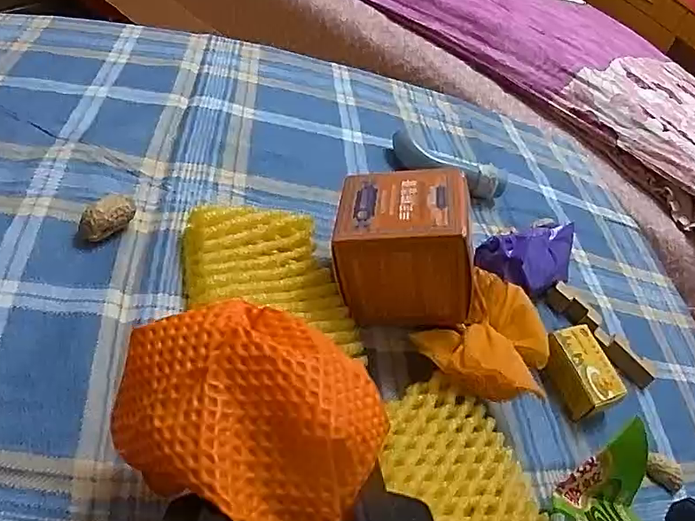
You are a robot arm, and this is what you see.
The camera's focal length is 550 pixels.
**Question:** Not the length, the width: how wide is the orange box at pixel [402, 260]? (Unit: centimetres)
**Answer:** roughly 4.8 cm

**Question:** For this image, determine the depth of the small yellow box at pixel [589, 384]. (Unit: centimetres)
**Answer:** I'd say 21.4 cm.

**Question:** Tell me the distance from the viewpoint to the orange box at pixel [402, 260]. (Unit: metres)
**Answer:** Close to 0.188 m.

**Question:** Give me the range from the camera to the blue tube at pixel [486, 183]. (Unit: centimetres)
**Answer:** 30.3 cm, roughly.

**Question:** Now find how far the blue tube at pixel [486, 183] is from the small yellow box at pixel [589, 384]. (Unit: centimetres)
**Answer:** They're about 14.0 cm apart.

